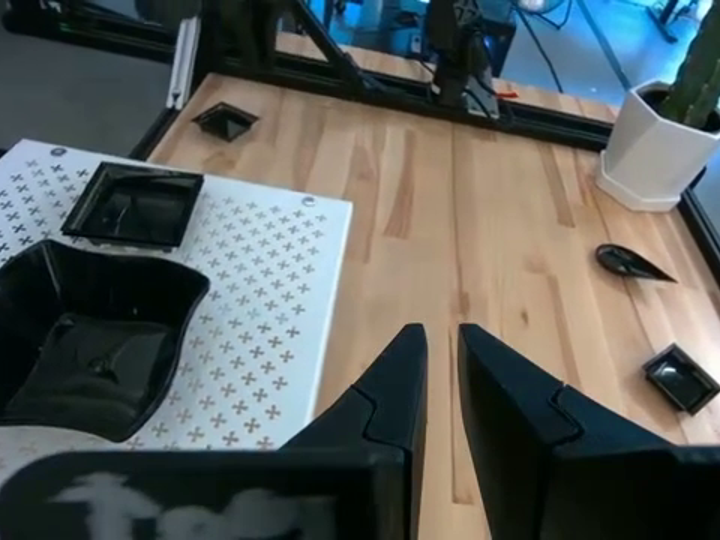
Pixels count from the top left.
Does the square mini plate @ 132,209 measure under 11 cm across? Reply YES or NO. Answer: YES.
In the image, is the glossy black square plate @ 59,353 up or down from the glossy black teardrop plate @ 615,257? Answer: Down.
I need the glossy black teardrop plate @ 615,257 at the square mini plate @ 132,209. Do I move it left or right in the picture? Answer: Left.
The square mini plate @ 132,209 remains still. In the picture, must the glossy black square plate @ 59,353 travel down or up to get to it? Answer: Up.
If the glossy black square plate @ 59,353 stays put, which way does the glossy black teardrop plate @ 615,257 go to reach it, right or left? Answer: Left.
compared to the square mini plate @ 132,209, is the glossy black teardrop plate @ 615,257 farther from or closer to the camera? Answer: Farther.
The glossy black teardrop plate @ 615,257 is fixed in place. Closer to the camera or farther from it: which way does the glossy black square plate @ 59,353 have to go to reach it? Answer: Farther.
